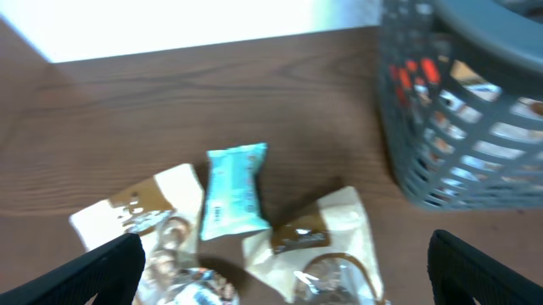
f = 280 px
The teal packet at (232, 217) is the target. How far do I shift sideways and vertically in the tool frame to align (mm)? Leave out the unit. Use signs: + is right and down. (-50, 151)
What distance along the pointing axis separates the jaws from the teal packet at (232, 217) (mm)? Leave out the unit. 202
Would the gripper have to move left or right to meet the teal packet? left
